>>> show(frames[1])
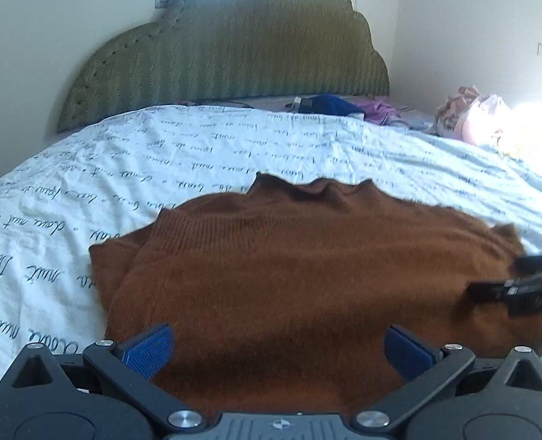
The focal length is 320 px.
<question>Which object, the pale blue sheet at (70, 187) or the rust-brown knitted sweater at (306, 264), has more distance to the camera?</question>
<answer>pale blue sheet</answer>
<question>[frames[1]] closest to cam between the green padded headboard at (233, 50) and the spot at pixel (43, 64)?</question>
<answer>spot at pixel (43, 64)</answer>
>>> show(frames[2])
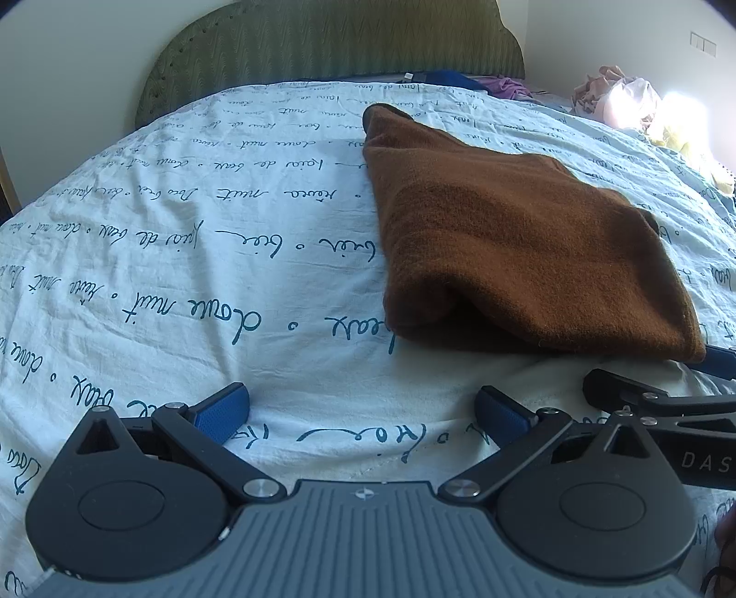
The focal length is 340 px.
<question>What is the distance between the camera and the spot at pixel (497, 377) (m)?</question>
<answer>0.144</answer>
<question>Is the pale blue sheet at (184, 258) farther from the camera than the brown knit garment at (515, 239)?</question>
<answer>yes</answer>
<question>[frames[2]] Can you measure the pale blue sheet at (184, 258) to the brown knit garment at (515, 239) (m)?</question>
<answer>0.199</answer>
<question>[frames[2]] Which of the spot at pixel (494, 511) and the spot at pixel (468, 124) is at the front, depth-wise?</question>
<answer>spot at pixel (494, 511)</answer>
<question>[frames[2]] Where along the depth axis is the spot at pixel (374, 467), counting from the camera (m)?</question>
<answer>0.117</answer>
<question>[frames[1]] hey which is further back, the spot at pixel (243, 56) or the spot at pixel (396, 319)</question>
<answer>spot at pixel (243, 56)</answer>
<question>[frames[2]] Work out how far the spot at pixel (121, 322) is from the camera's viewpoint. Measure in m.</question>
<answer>0.162</answer>
